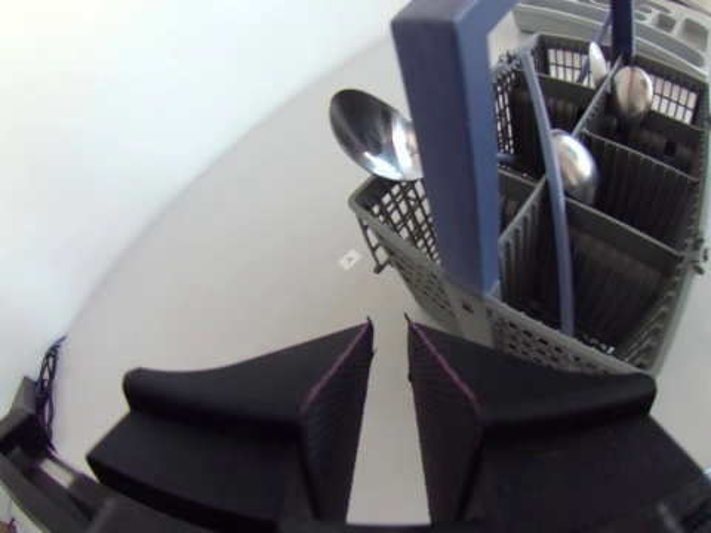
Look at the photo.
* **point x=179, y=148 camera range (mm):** 494
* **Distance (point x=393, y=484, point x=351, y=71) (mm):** 597
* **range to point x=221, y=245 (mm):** 390
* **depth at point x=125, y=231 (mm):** 501
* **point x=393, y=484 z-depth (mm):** 185
